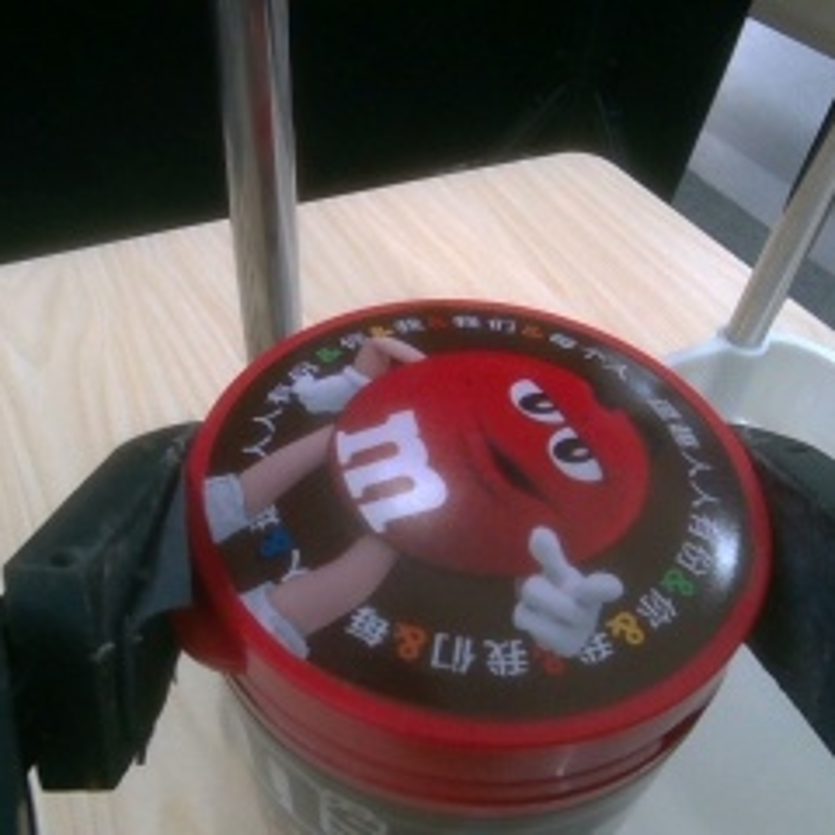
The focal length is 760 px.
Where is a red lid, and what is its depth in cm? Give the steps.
Position in the image: (478, 530)
Opposite edges: (193, 543), (766, 569)
Size in pixels = sqrt((766 - 193)^2 + (569 - 543)^2) = 574 px
True size: about 5.9 cm
Distance from the camera = focal length * true size / size in pixels = 760 * 5.9 / 574 = 7.8 cm
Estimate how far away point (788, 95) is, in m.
1.936
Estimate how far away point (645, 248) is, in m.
0.422
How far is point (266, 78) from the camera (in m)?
0.126
